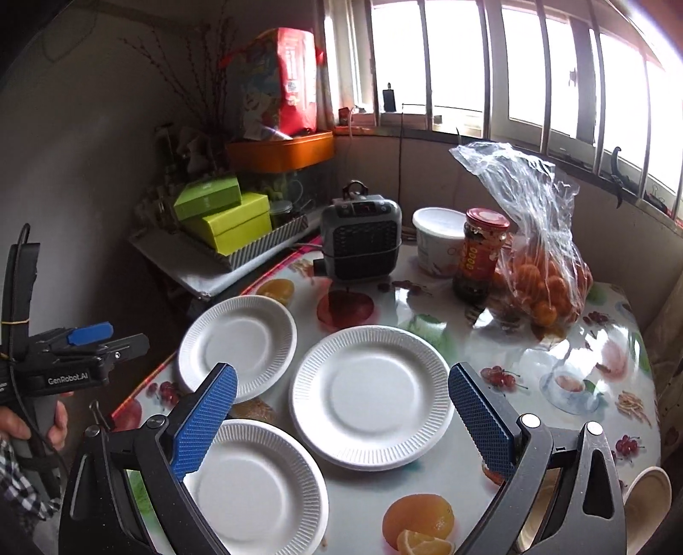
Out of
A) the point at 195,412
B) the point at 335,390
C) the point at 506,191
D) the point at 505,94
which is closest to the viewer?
the point at 195,412

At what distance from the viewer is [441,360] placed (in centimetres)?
27.5

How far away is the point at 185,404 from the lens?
0.242 ft

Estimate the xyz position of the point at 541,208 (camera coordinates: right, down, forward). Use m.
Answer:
(0.325, -0.132, 0.318)

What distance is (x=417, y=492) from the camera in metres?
0.181

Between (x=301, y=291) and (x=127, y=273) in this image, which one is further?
(x=127, y=273)

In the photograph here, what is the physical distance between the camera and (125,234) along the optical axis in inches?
29.97

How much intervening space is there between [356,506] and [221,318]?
12.14 inches

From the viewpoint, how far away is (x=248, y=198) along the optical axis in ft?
1.764

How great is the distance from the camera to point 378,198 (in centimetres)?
36.3

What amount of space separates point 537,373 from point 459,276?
190 millimetres

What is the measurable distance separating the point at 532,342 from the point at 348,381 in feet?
0.876

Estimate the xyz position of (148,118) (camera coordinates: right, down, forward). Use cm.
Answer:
(-74.0, -66.3, 64.1)

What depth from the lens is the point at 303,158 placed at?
56.4 cm

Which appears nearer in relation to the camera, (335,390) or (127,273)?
(335,390)

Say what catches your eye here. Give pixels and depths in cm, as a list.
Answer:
- table (504,342): 30.6 cm

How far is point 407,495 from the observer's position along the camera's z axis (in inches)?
7.07

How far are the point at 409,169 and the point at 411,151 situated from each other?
46mm
